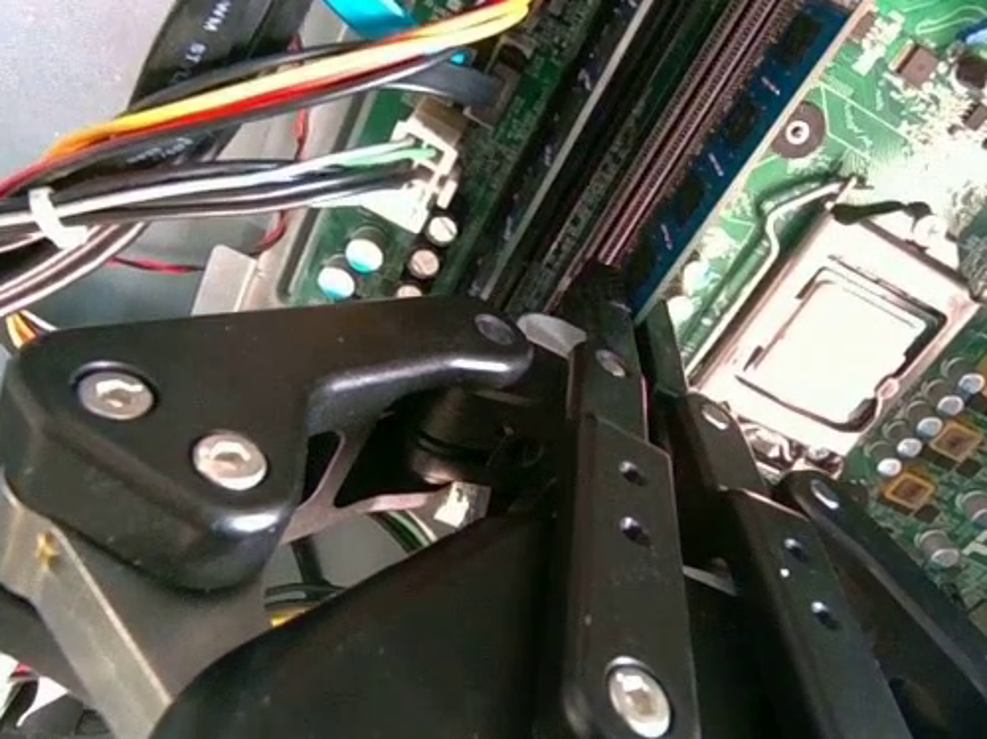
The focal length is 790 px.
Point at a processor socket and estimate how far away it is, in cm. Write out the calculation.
Pixel: (823, 346)
Opposite edges: (759, 422), (915, 248)
Size in the image = √((915 - 759)² + (422 - 248)²) = 234 px
Real size ≈ 5.4 cm
Distance = focal length · real size / size in the image = 790 · 5.4 / 234 = 18.2 cm
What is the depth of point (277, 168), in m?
0.12
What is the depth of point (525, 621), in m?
0.08
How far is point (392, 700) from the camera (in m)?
0.06
